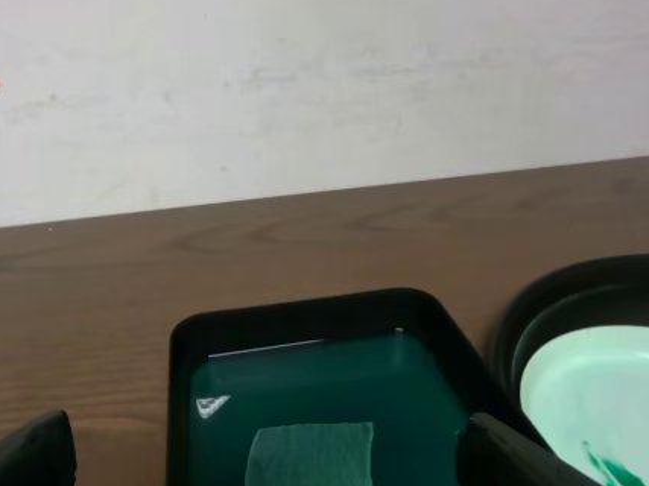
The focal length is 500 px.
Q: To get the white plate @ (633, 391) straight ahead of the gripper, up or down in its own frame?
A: Down.
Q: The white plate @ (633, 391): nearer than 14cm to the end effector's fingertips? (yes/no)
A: No.
